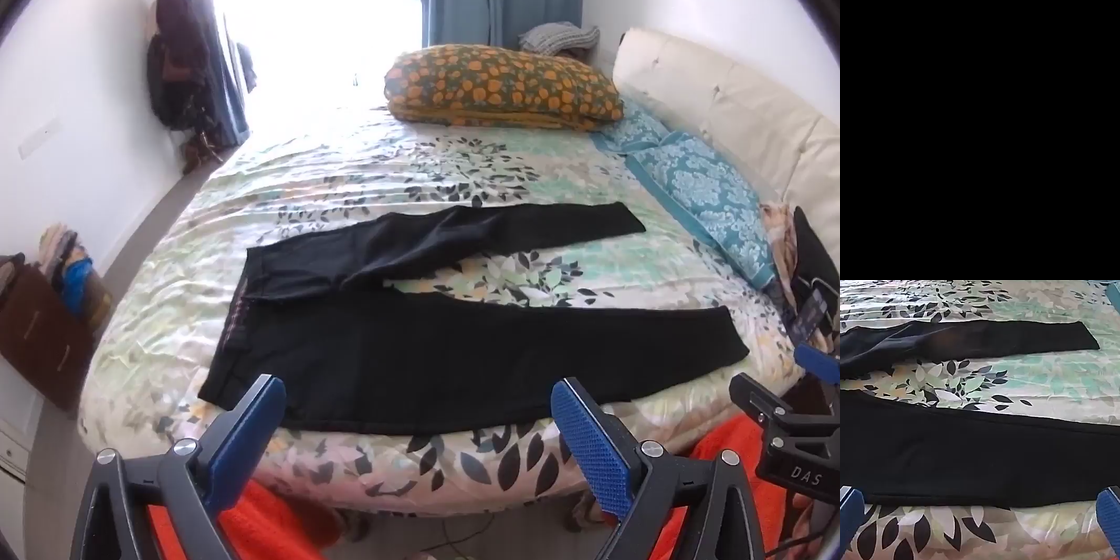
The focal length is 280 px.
Q: Is the pants at pixel (903,455) farther from the camera than pixel (877,388)? (Y/N)
A: N
Q: Range to pixel (994,358) in centimetres?
A: 60.5 cm
Q: Looking at this photo, what's the depth of pixel (1042,556) in centimetres?
A: 34.4 cm
Q: From the viewpoint of this shot, is pixel (1108,329) under 200 cm away? (Y/N)
A: Y
Q: Range to pixel (959,393) in centimetres?
A: 52.8 cm
Q: Estimate the camera's range to pixel (999,440). I need it in centimetres.
A: 44.6 cm
Q: Pixel (1034,381) is less than 36 cm from camera, true? (Y/N)
A: N
